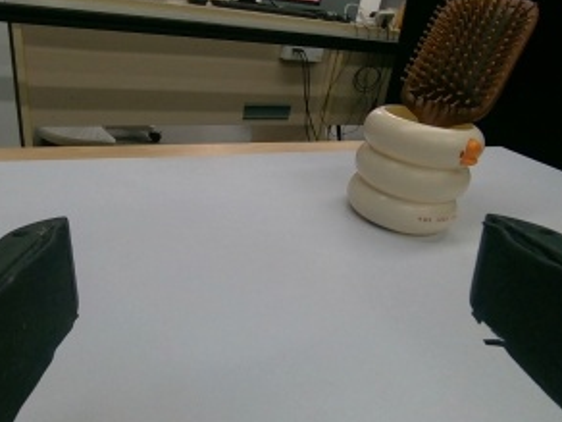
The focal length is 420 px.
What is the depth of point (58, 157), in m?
0.478
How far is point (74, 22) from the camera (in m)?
1.006
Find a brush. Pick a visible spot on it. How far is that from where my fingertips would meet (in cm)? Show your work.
Where the fingertips would meet: at (265, 234), depth: about 11.4 cm
Brush: at (480, 27), depth: about 36.2 cm
Ahead = object depth - fingertip depth = 36.2 - 11.4 = 24.8 cm
Right of the fingertips: about 20.9 cm
Down from the fingertips: about -16.3 cm
Total distance = sqrt(ahead^2 + right^2 + down^2) = sqrt(24.8^2 + 20.9^2 + (-16.3)^2) = 36.3 cm
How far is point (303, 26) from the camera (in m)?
1.455
